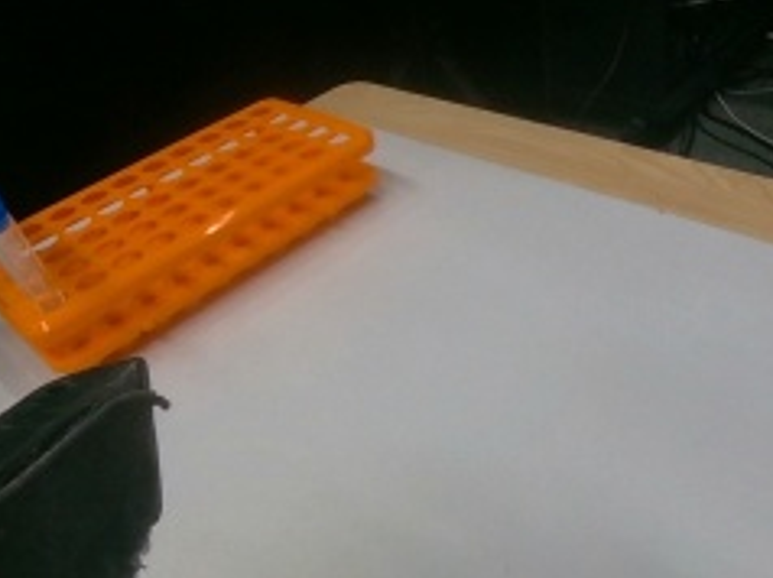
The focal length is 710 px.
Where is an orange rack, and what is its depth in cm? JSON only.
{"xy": [177, 225], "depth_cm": 40.8}
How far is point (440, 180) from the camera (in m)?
0.495
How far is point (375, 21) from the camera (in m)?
1.530
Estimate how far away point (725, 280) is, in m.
0.370
